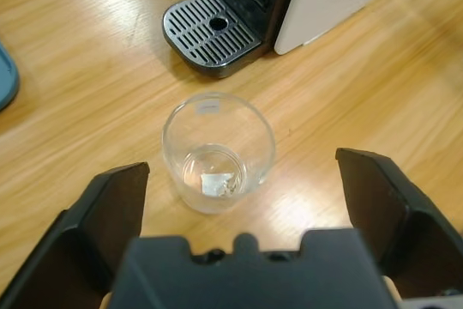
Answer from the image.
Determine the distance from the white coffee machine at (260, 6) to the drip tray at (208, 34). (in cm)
About 5.4 cm, straight-line.
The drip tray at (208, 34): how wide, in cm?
8.2 cm wide.
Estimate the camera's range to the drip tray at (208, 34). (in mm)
I'd say 248 mm.
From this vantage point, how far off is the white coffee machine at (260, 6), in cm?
Depth: 23.0 cm.
